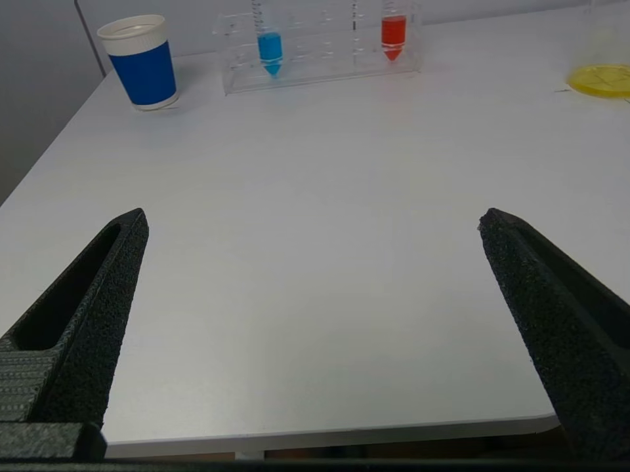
**Depth comparison between the surface at (514, 61) and the surface at (441, 422): which is farther?**
surface at (514, 61)

**Which of these two is further from the camera: the surface at (245, 303), the surface at (156, 198)?**
surface at (156, 198)

**Which object lies further away from the lens, the surface at (295, 438) or the surface at (126, 225)?**
surface at (295, 438)

**What's the depth of the surface at (241, 423) in this frame (cm)?**
21.6

**How far are the surface at (126, 225) and the surface at (514, 61) from each other (cm)?**
55.8

